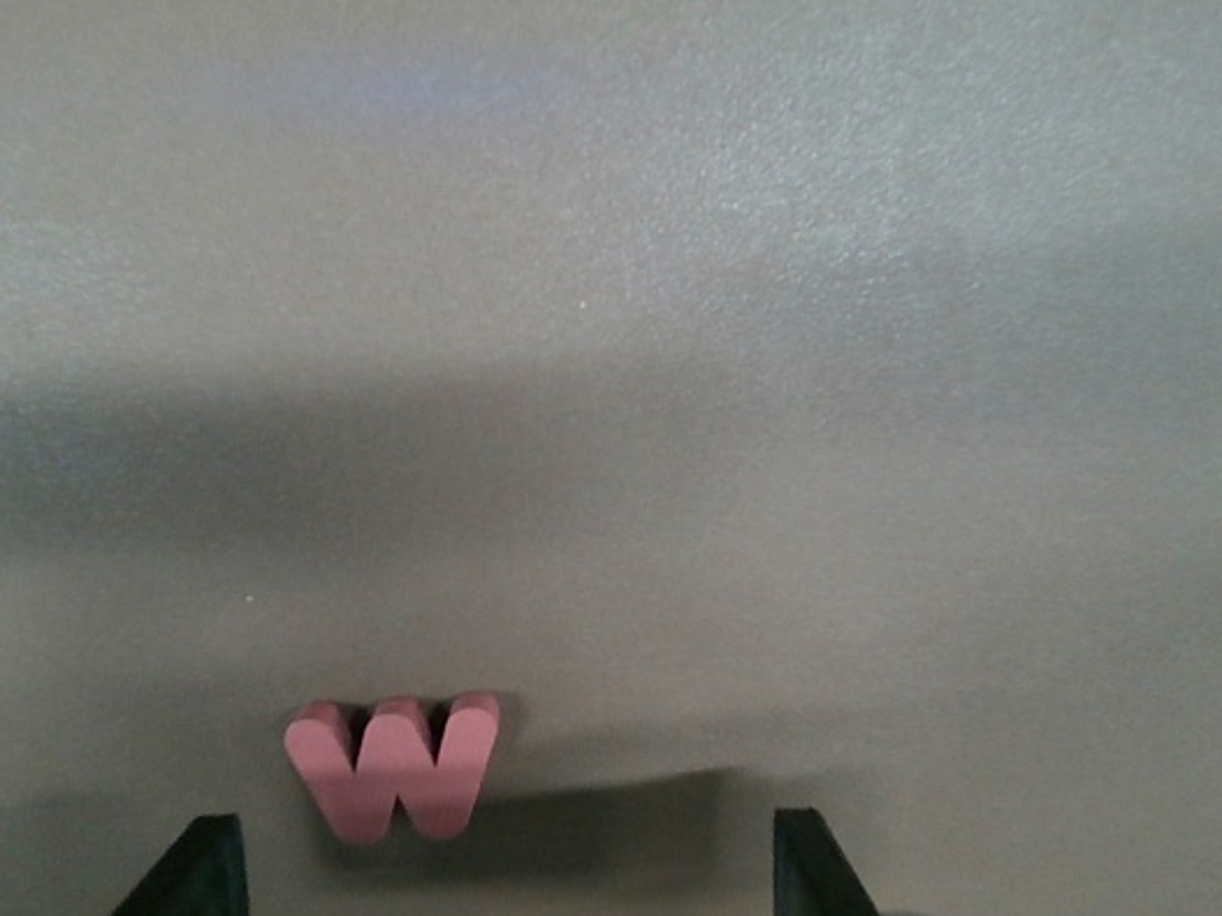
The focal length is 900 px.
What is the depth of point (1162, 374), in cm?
15.0
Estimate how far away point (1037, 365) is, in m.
0.149
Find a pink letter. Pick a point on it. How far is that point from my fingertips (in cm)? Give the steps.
Where the fingertips would meet: pixel (511, 824), depth ≈ 16.4 cm
Pink letter: pixel (358, 789), depth ≈ 14.9 cm
Ahead = object depth − fingertip depth = 14.9 − 16.4 = -1.5 cm
Right of the fingertips ≈ -2.5 cm
Down from the fingertips ≈ -1.1 cm
Distance = √(ahead² + right² + down²) = √((-1.5)² + (-2.5)² + (-1.1)²) = 3.1 cm
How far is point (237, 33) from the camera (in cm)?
13.7
